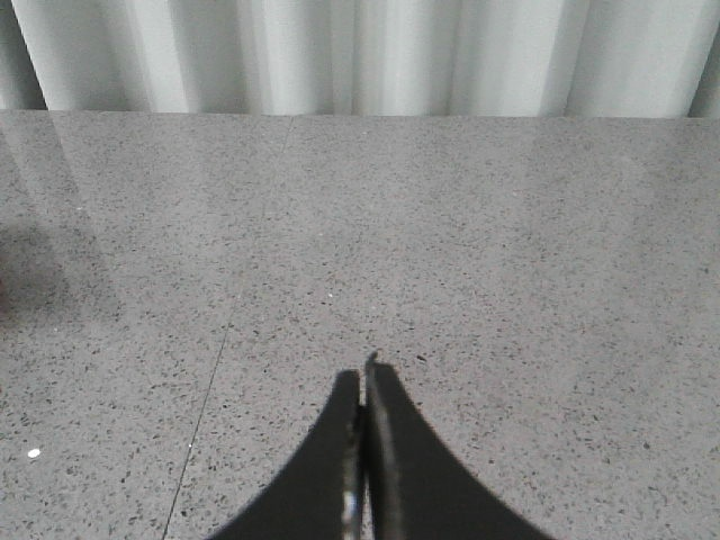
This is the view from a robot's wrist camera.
Of point [520, 95] and point [555, 185], the one in front from the camera's view is point [555, 185].
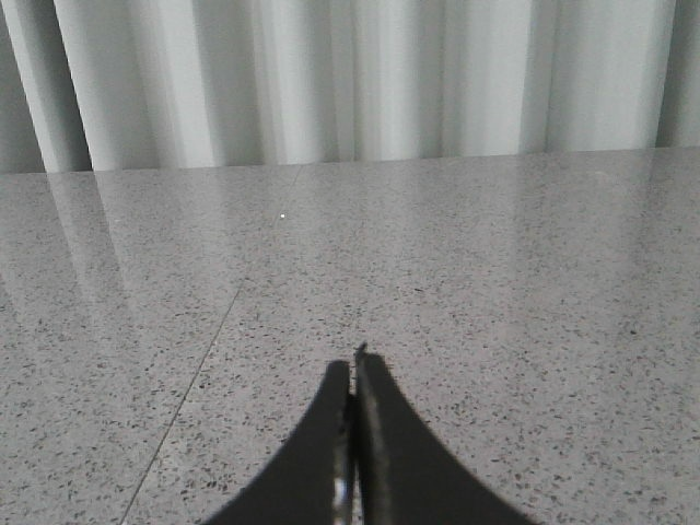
Of point [420, 335] and point [607, 409], the one in front from the camera's view is point [607, 409].
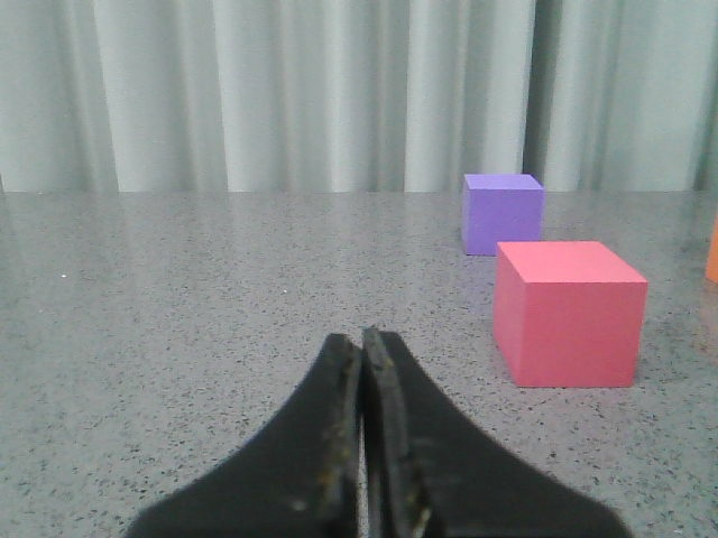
Of point [276, 385] and point [598, 146], the one in front from the camera's view is point [276, 385].
